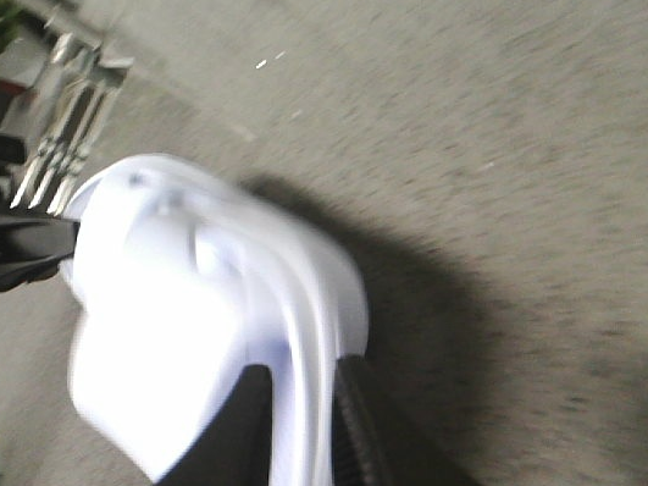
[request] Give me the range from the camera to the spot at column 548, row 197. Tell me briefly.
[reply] Estimated at 228 mm.
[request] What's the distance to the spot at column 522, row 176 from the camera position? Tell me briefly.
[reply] Maybe 241 mm.
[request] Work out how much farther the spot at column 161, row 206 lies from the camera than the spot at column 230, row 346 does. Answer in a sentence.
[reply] That's about 67 mm.
